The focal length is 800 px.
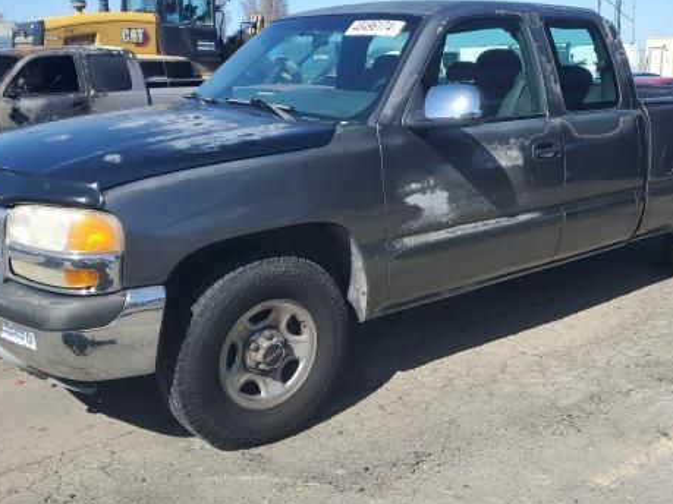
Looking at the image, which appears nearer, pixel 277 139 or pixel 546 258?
pixel 277 139

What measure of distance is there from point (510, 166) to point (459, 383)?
119cm

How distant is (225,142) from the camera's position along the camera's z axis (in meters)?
3.37

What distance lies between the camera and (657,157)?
514 cm

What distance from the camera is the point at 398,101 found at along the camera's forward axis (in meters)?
3.82

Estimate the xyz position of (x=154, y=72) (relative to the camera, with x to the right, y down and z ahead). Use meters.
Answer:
(-2.87, -2.85, 12.70)

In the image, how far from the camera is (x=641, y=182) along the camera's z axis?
5.05 m

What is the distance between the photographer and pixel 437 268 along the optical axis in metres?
3.99

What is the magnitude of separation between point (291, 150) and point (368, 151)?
15.9 inches

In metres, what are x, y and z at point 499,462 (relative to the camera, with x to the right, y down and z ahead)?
(0.70, 0.90, 3.42)

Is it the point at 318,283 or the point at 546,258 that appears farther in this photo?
the point at 546,258

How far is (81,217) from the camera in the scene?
304cm

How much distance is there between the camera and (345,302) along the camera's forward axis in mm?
3841

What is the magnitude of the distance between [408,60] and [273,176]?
3.48 feet

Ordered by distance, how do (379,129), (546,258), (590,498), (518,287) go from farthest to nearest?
(518,287), (546,258), (379,129), (590,498)

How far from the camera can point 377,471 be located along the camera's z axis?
3.38 m

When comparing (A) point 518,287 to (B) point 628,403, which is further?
(A) point 518,287

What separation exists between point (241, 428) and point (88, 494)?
65cm

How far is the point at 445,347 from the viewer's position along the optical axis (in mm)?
4762

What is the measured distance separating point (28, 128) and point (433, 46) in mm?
2080

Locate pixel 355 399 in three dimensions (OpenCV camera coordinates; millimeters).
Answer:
(99, 751, 4092)

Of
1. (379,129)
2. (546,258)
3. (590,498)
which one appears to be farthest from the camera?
(546,258)

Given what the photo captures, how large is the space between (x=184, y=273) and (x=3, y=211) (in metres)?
0.75
